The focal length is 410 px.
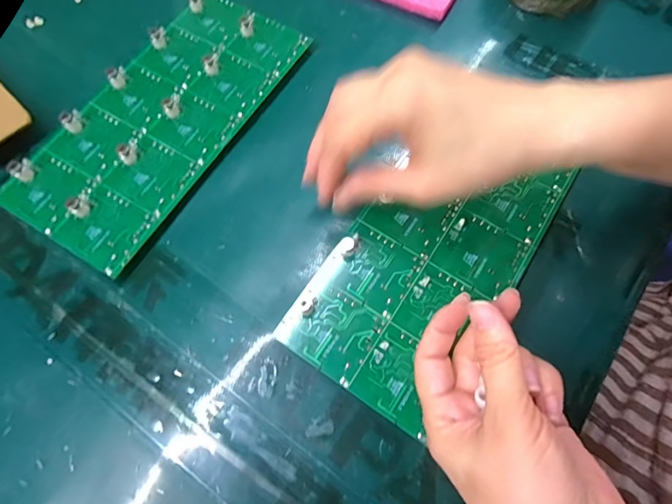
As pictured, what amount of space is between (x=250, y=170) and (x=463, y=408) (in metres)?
0.204

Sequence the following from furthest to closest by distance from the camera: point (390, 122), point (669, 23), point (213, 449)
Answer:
1. point (669, 23)
2. point (213, 449)
3. point (390, 122)

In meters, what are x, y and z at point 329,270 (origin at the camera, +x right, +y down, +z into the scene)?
(-0.003, 0.011, 0.257)

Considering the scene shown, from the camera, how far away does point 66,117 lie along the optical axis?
0.290 m

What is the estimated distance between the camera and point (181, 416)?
0.239m

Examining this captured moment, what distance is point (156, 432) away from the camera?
237 millimetres

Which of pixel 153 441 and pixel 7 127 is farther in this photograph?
pixel 7 127

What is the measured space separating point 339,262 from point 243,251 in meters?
0.065

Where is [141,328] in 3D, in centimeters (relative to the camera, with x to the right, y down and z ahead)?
(-11.9, 4.7, 25.8)

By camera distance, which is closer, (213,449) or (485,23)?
(213,449)

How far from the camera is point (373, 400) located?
229mm

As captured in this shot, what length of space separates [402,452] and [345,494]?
0.125 ft

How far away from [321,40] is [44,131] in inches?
8.73

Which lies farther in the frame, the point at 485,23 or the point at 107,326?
the point at 485,23

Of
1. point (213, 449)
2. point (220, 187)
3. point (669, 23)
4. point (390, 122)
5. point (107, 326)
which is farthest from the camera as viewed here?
point (669, 23)

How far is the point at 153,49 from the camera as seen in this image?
32.1 centimetres

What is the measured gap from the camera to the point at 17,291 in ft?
0.881

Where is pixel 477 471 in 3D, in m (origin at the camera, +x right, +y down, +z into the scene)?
(0.061, 0.094, 0.173)

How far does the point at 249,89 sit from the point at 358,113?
0.466 feet

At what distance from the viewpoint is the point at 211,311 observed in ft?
0.853

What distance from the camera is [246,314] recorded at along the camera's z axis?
0.258 m

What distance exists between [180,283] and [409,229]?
152 millimetres

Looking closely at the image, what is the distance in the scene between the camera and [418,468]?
0.225m
